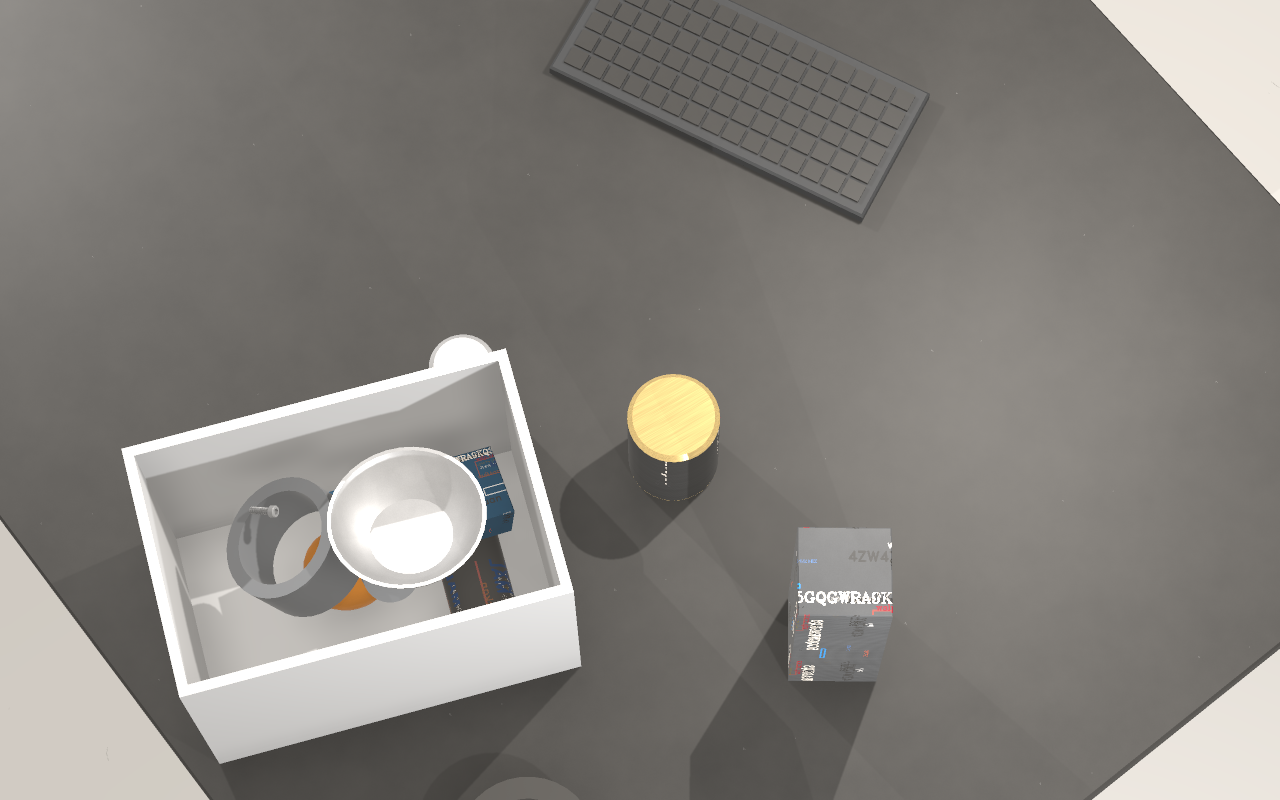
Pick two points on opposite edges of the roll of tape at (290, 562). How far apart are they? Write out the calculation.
Real span ~ 10.8 cm
Endpoints: (266, 484), (307, 616)
Span in pixels = sqrt((307 - 266)**2 + (616 - 484)**2) = 138 px
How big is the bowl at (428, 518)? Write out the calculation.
Real span ~ 12.0 cm
Endpoints: (327, 518), (485, 518)
Span in pixels = 485 - 327 = 158 px
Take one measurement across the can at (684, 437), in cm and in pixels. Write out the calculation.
Real span ~ 7.1 cm
Endpoints: (628, 437), (718, 437)
Span in pixels = 718 - 628 = 90 px
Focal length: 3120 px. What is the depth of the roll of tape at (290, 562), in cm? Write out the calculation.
Distance from the camera = focal length * real span / span in pixels = 3120 * 10.8 / 138 = 244.2 cm
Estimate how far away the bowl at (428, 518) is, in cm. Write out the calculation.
Distance from the camera = focal length * real span / span in pixels = 3120 * 12.0 / 158 = 237.0 cm
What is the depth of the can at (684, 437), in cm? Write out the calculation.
Distance from the camera = focal length * real span / span in pixels = 3120 * 7.1 / 90 = 246.1 cm
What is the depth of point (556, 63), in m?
2.686
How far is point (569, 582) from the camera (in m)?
2.318
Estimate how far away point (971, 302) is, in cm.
262.5
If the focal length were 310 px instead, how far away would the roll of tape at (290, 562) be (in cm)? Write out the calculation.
Distance from the camera = focal length * real span / span in pixels = 310 * 10.8 / 138 = 24.3 cm
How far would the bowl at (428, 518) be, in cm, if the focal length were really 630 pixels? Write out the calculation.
Distance from the camera = focal length * real span / span in pixels = 630 * 12.0 / 158 = 47.8 cm
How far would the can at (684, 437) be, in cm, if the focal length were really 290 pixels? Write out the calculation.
Distance from the camera = focal length * real span / span in pixels = 290 * 7.1 / 90 = 22.9 cm
